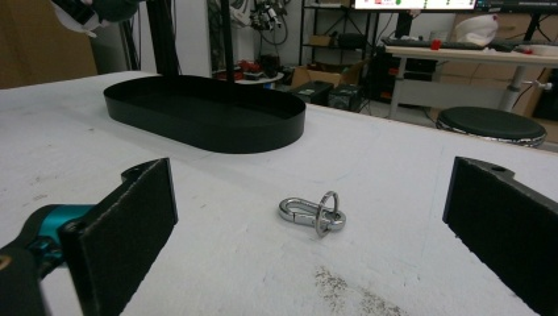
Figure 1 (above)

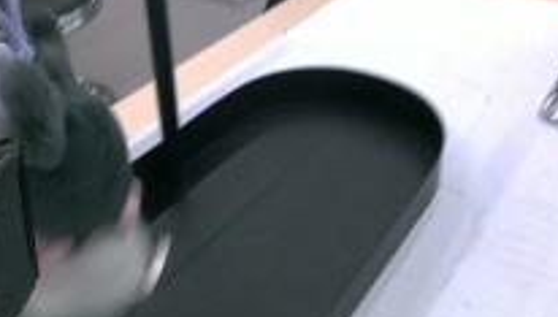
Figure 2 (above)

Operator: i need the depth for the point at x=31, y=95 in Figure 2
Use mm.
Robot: 202
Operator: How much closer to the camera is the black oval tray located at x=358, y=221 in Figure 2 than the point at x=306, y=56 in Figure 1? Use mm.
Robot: 2942
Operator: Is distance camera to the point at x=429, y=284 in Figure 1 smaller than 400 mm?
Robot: yes
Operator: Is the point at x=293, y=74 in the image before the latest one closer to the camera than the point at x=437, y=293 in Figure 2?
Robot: no
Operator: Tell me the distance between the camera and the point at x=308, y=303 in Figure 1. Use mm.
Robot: 144
